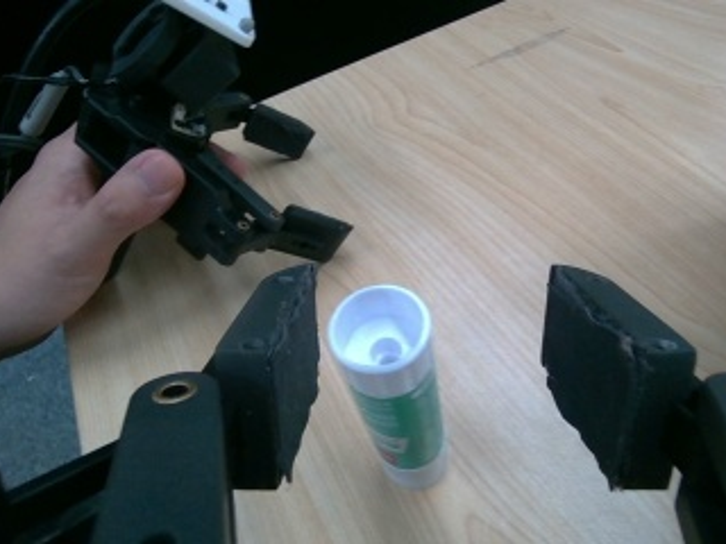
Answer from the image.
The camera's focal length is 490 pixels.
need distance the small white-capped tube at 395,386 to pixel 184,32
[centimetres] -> 16.9 centimetres
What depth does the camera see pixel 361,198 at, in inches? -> 11.6 inches
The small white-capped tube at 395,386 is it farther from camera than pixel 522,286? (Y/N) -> N
